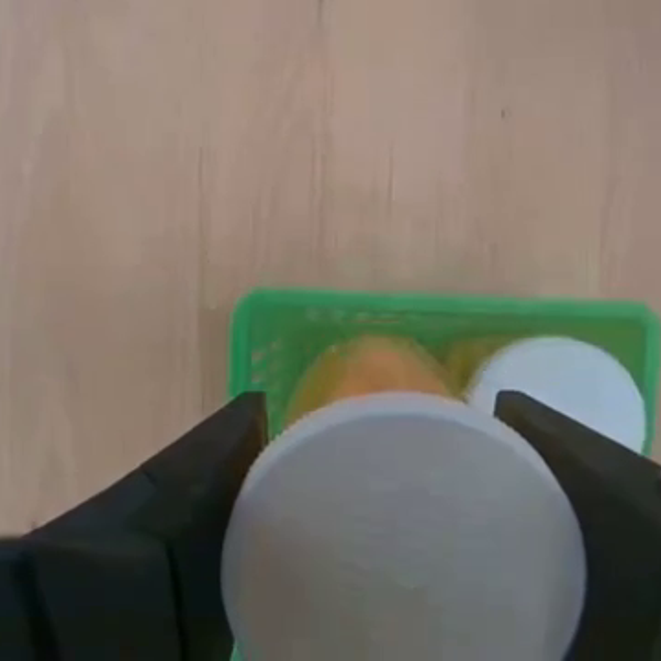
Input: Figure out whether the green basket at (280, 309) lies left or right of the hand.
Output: left
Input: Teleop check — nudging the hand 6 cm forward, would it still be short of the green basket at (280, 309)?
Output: yes
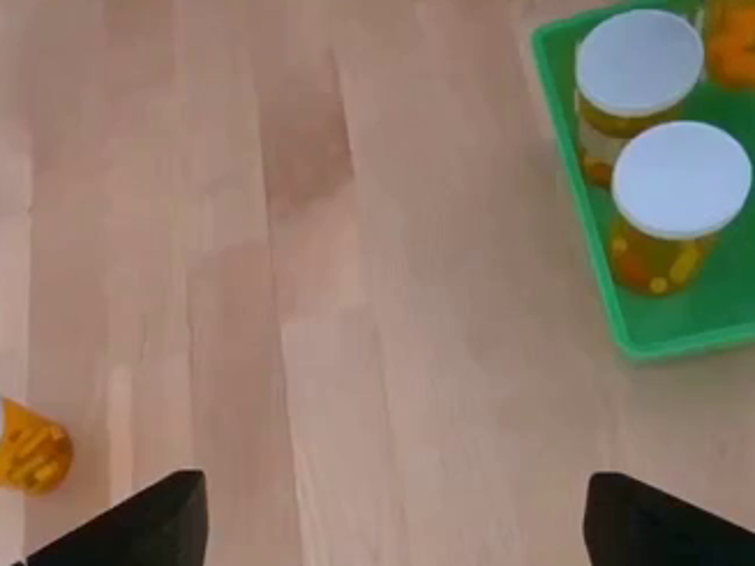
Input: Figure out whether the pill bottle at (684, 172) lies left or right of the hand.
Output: right
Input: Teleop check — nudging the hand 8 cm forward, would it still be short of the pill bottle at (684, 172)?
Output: yes
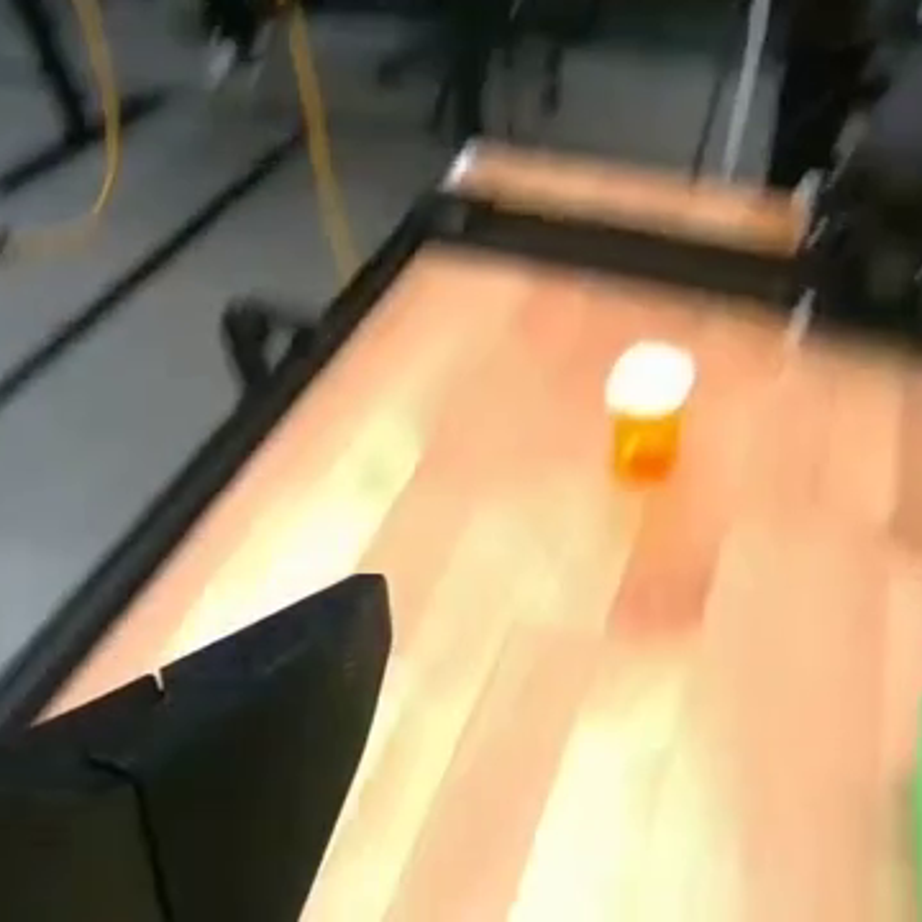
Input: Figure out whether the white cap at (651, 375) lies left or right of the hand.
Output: right
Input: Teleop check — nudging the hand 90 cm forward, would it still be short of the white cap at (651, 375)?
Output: no
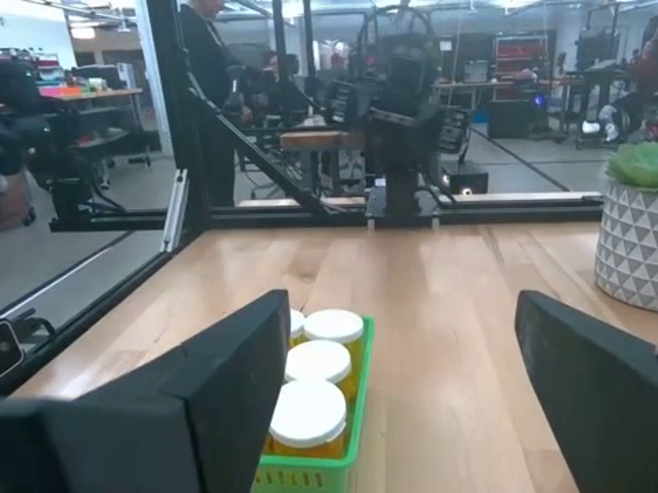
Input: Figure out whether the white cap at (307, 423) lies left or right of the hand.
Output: left
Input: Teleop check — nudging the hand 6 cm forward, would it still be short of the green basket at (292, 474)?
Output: yes
